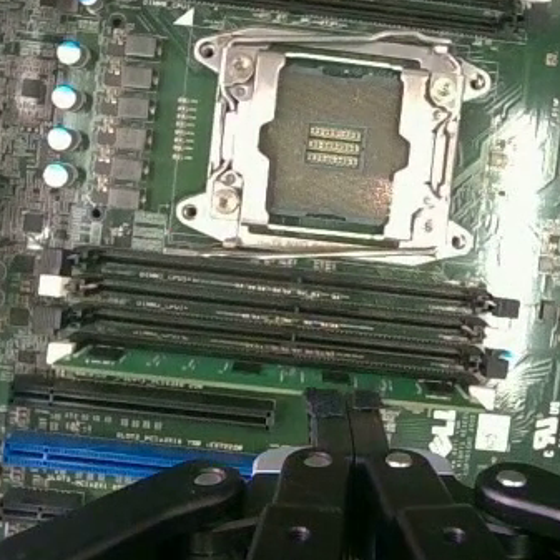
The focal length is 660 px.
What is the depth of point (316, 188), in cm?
22.6
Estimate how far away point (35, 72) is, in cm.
22.5
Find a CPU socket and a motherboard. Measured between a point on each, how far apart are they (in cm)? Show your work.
CPU socket: pixel (336, 127), depth ≈ 22.5 cm
Motherboard: pixel (273, 142), depth ≈ 22.4 cm
Difference in the image plane ≈ 2.2 cm
Depth difference = 22.5 - 22.4 = 0.1 cm
Total distance = √(difference in the image plane² + depth difference²) = √(2.2² + 0.1²) = 2.2 cm
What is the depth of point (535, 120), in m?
0.230
